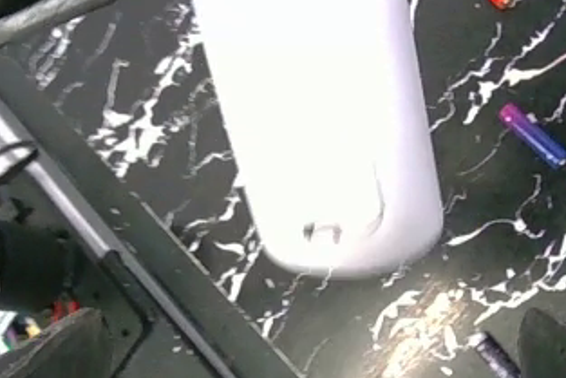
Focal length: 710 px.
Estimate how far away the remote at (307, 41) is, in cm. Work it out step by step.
Actual span ≈ 4.3 cm
Edges: (207, 58), (412, 24)
Apparent span = √((412 - 207)² + (58 - 24)²) = 208 px
Depth = focal length × actual span / apparent span = 710 × 4.3 / 208 = 14.7 cm
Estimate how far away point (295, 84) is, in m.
0.141
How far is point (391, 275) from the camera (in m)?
0.404
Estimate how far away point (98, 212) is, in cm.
52.7
